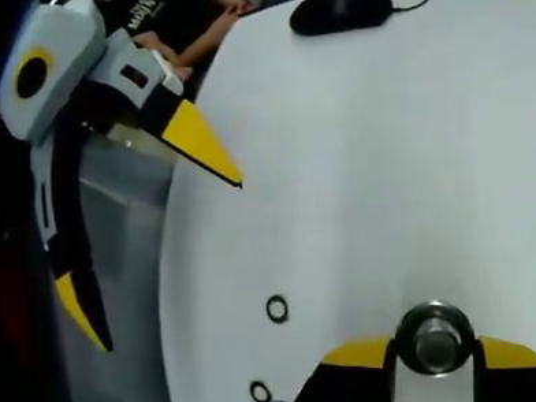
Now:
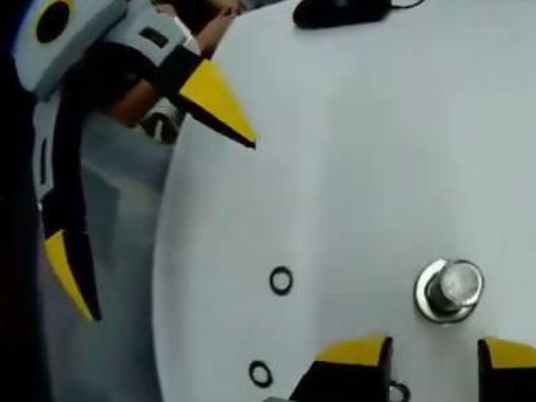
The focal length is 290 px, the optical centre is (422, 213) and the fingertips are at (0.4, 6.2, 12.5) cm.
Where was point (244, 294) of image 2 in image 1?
[243, 319]
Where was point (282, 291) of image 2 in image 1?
[278, 319]
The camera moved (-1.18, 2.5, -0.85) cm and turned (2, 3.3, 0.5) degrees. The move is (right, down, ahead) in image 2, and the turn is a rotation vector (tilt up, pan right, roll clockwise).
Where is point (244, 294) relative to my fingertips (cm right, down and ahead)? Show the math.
Same point in image 1: (243, 319)
Lens distortion: too large to triangulate
Estimated depth ≈ 16.2 cm
Right of the camera ≈ -11.9 cm
Down from the camera ≈ 5.4 cm
Offset = (right, down, depth) - fingertips = (-11.9, 5.4, 16.2) - (0.4, 6.2, 12.5) = (-12.3, -0.8, 3.7) cm
Between the fingers? no
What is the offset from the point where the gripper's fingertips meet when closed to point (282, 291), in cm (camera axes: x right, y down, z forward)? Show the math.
Same point in image 1: (278, 319)
Lens distortion: too large to triangulate
Estimated depth ≈ 16.4 cm
Right of the camera ≈ -8.9 cm
Down from the camera ≈ 5.0 cm
Offset = (right, down, depth) - fingertips = (-8.9, 5.0, 16.4) - (0.4, 6.2, 12.5) = (-9.3, -1.2, 3.9) cm
Between the fingers? no
